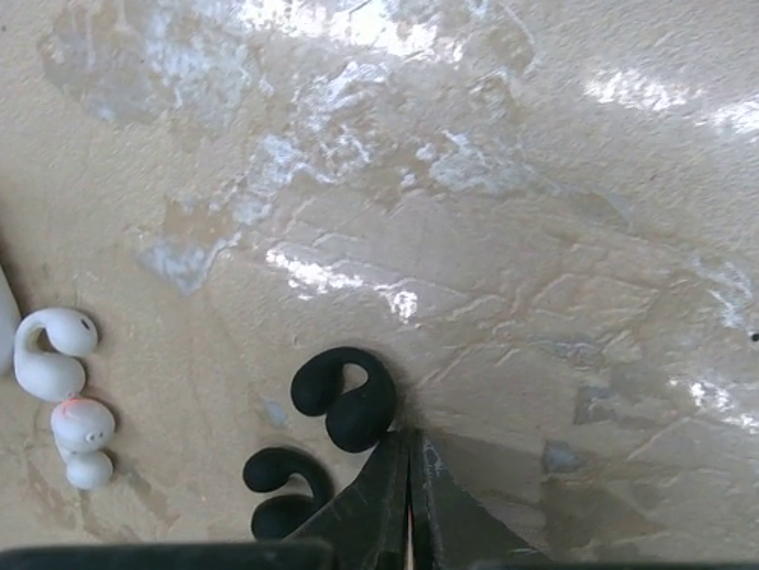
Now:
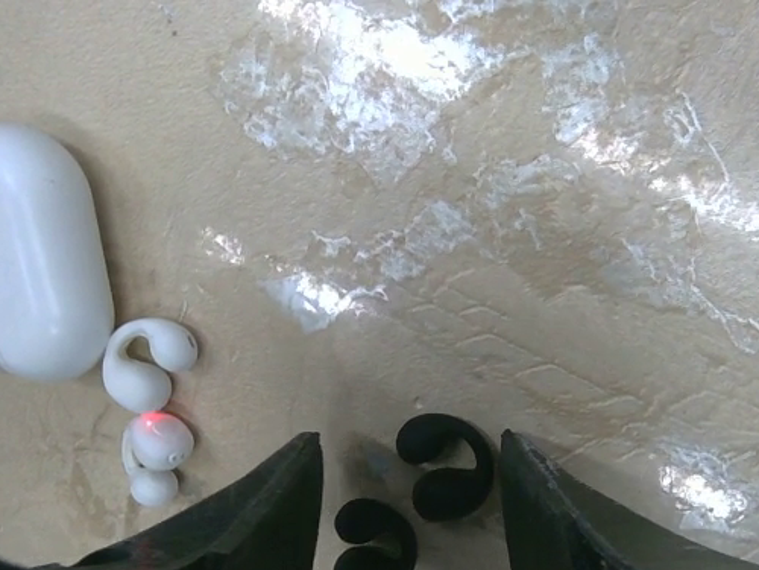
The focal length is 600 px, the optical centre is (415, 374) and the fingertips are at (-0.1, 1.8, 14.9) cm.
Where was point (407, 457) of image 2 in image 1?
[298, 401]
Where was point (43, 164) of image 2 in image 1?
out of view
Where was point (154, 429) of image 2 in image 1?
[68, 413]
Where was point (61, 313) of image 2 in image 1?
out of view
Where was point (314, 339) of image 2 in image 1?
[194, 300]
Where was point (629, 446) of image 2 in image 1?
[503, 348]
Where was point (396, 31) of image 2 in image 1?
out of view
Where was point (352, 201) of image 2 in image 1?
[193, 155]
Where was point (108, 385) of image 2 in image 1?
[20, 380]
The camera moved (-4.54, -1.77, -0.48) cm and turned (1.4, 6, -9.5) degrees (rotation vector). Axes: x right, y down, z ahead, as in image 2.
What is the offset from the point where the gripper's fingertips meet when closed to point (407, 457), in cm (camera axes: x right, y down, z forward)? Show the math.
Same point in image 1: (298, 401)
Lens distortion: small
Without the rotation = (298, 401) rotated by (-1.4, -6, 9.5) degrees = (227, 391)
Disparity in x = 227 − 407 = -180 px
Pixels from centre = 227 − 415 = -188 px
Depth = (focal length × move right − pixels from centre × move ahead) / disparity = (600 × (-4.54) − (-188) × (-0.48)) / (-180) = (-2724 − 90.24) / (-180) = -2814.24 / (-180) = 15.6 cm
Right of the camera = (x − centre x) × depth / focal length = (407 − 415) × 15.6 / 600 = -0.2 cm
Down from the camera = (y − centre y) × depth / focal length = (457 − 374) × 15.6 / 600 = 2.2 cm
Offset = (right, down, depth) − fingertips = (-0.2, 2.2, 15.6) − (-0.1, 1.8, 14.9) = (-0.1, 0.4, 0.7) cm
Would the fingertips close on that exact spot? yes
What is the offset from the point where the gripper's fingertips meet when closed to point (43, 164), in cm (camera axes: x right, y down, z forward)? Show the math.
Same point in image 1: out of view, so can't triangulate
Estimated depth ≈ 14.7 cm
Right of the camera ≈ -9.3 cm
Down from the camera ≈ -5.2 cm
Offset = (right, down, depth) − fingertips = (-9.3, -5.2, 14.7) − (-0.1, 1.8, 14.9) = (-9.2, -7.0, -0.2) cm
Would the fingertips close on that exact spot? no
